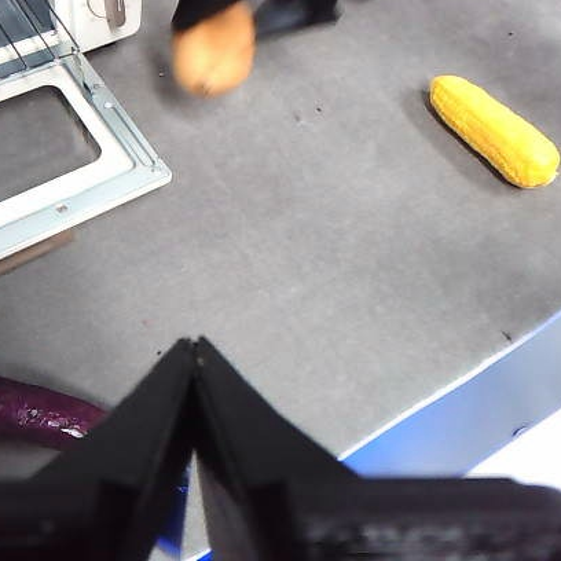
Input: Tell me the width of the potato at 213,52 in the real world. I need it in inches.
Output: 3.0 inches
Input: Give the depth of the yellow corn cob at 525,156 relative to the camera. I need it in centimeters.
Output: 52.6 centimeters
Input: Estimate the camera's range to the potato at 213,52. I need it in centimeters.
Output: 51.0 centimeters
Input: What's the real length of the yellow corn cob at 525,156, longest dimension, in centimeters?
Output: 13.5 centimeters
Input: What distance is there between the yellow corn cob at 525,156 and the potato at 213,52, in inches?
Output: 10.8 inches
